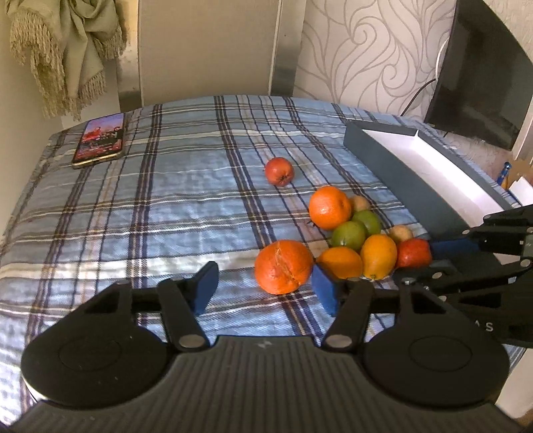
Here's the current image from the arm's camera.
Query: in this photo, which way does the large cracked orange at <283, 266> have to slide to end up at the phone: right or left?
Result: left
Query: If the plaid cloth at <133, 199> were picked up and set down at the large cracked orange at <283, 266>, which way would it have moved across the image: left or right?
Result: right
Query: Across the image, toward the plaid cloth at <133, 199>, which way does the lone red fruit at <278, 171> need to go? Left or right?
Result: left
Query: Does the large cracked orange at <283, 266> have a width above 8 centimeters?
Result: no
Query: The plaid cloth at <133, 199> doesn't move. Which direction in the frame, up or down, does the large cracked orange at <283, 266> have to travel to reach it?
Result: up
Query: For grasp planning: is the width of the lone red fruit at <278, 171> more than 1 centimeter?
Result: yes
